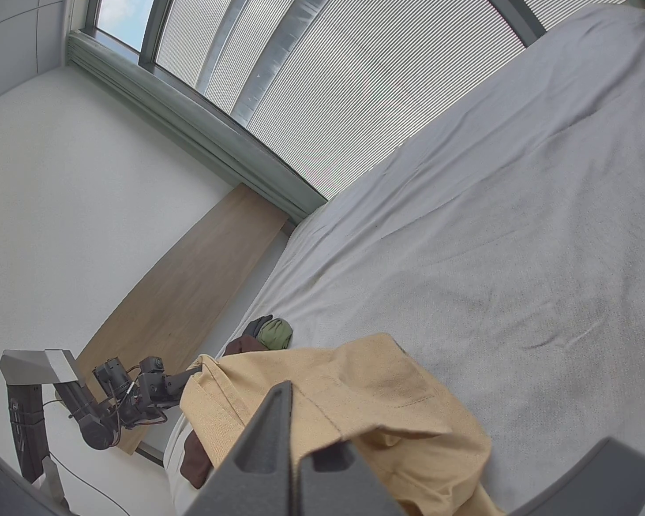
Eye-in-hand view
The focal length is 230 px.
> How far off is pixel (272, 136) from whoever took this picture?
I'd say 124.6 cm.
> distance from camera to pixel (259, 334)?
The camera is 57.4 cm from pixel (259, 334).
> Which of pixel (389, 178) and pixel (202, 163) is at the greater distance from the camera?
Pixel (202, 163) lies farther out.
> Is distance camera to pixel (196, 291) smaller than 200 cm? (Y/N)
Y
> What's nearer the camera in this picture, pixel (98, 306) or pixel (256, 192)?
pixel (98, 306)
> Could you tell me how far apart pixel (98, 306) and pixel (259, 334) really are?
About 79.7 cm.
